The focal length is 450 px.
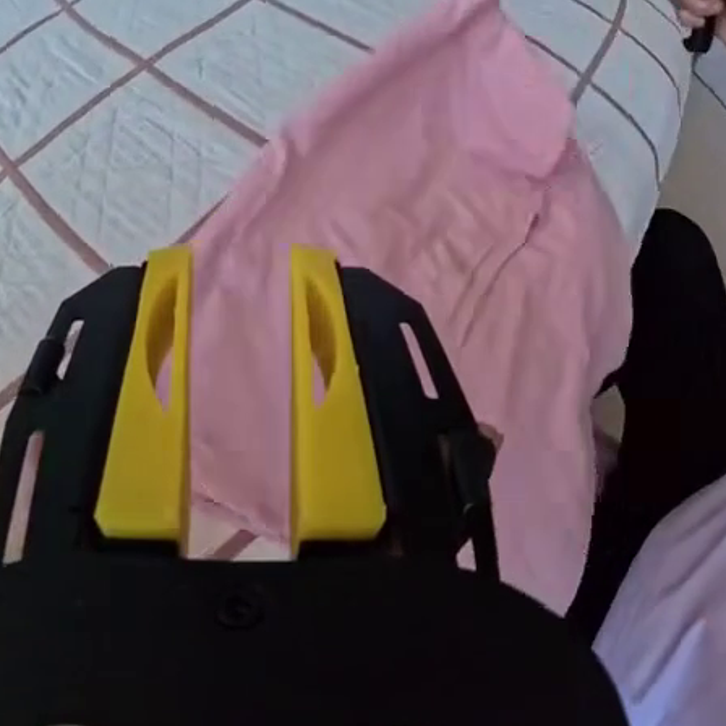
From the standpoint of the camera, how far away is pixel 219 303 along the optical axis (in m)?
0.375

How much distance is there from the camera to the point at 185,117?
40.8 cm

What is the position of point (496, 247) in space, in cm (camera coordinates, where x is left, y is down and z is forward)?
(-13.8, -10.9, 45.1)

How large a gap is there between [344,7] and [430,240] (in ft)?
1.193

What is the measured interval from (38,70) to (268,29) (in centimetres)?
30.9

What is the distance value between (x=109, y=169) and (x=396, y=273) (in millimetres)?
306

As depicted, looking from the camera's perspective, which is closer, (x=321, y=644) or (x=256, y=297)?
(x=321, y=644)

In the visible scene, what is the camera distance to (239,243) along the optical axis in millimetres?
388

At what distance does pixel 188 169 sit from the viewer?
39.6 cm

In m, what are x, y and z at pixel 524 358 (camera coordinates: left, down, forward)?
(-0.154, 0.001, 0.437)

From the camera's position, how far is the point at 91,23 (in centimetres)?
41.2

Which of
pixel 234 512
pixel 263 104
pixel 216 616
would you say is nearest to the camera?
pixel 216 616

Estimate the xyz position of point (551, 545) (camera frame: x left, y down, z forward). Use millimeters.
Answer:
(-183, 173, 413)

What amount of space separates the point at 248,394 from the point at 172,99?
13.18 inches

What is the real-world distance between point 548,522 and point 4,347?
526 mm

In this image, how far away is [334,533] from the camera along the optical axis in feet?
0.232

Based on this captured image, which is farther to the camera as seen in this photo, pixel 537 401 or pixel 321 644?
pixel 537 401

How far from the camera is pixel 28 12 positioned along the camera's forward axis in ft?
1.300

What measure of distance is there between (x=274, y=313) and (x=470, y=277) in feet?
0.625

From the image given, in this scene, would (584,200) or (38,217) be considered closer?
(38,217)

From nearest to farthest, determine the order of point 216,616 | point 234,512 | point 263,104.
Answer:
point 216,616
point 234,512
point 263,104

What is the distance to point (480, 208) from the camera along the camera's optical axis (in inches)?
17.94

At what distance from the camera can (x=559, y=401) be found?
0.454 metres
